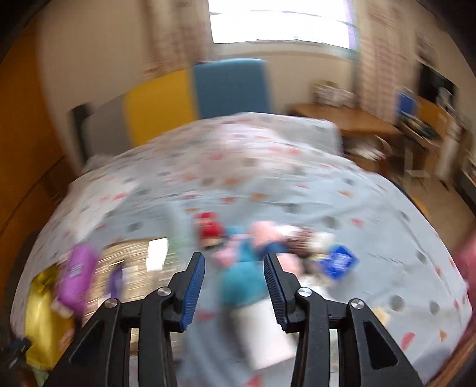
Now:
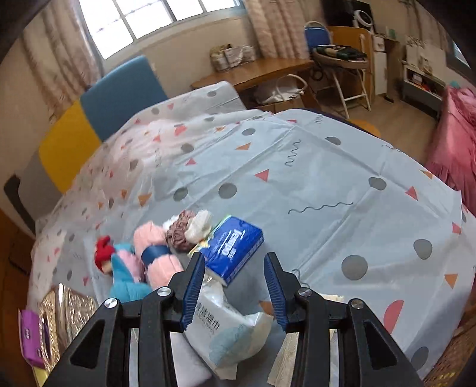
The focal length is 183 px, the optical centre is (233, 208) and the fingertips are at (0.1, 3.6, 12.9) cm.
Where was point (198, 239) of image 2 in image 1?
[317, 251]
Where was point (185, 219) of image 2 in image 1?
[308, 232]
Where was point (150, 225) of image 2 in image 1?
[269, 224]
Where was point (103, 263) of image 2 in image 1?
[206, 237]
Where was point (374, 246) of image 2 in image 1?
[409, 294]
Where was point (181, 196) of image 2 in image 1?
[290, 209]
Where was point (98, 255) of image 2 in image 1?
[206, 227]
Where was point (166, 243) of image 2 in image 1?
[286, 244]
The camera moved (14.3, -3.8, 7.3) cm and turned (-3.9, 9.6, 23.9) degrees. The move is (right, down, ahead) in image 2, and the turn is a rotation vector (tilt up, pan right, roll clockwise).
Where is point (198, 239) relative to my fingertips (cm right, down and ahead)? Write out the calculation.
In image 1: (317, 251)
Lens distortion: too large to triangulate
Estimated depth ≈ 21.0 cm
Right of the camera ≈ -4.2 cm
Down from the camera ≈ 3.7 cm
From the fingertips = (right, down, depth) − fingertips = (-4.2, 3.7, 21.0) − (0.1, 3.6, 12.9) = (-4.3, 0.1, 8.1) cm
If I closed now, would that point be between the fingertips? no
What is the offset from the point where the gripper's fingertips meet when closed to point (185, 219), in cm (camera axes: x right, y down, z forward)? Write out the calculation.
In image 1: (308, 232)
Lens distortion: too large to triangulate
Estimated depth ≈ 23.4 cm
Right of the camera ≈ -6.3 cm
Down from the camera ≈ 1.5 cm
From the fingertips = (right, down, depth) − fingertips = (-6.3, 1.5, 23.4) − (0.1, 3.6, 12.9) = (-6.4, -2.1, 10.5) cm
If I closed now, would that point be between the fingertips? no
